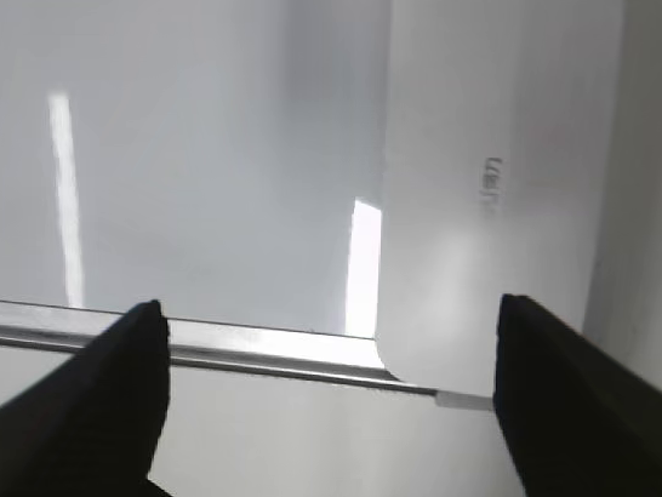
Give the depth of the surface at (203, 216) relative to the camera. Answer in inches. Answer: The z-distance from the camera to the surface at (203, 216) is 8.9 inches.
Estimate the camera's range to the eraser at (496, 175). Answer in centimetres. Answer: The eraser at (496, 175) sits 17.5 centimetres from the camera.
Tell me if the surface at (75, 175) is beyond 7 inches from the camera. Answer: Yes.
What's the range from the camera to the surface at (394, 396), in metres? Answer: The range from the camera to the surface at (394, 396) is 0.240 metres.
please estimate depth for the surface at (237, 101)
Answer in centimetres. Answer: From where the picture was taken, the surface at (237, 101) is about 21.1 centimetres away.
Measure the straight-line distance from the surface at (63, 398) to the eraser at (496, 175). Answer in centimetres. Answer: The direct distance between the surface at (63, 398) and the eraser at (496, 175) works out to 13.2 centimetres.
